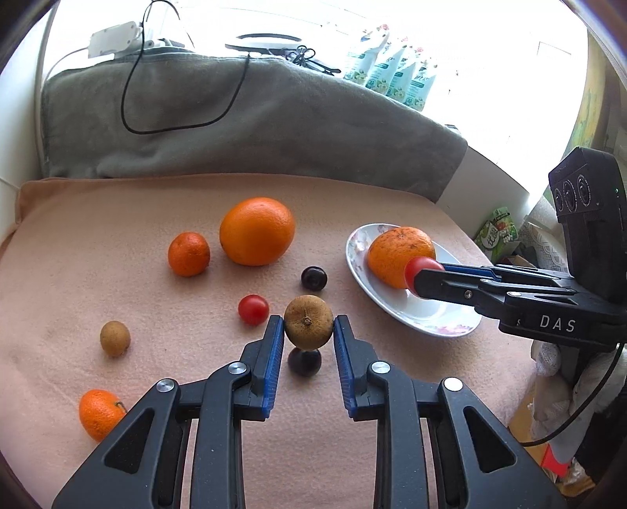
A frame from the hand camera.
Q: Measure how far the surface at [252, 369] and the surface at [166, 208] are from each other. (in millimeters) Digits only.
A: 261
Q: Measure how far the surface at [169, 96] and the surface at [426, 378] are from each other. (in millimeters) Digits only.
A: 423
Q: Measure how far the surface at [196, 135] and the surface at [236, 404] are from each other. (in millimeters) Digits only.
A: 319
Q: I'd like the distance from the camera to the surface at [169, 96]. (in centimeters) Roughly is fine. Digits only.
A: 21
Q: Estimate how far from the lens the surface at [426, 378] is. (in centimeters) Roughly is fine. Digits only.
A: 18
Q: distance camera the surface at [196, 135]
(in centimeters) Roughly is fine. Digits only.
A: 27
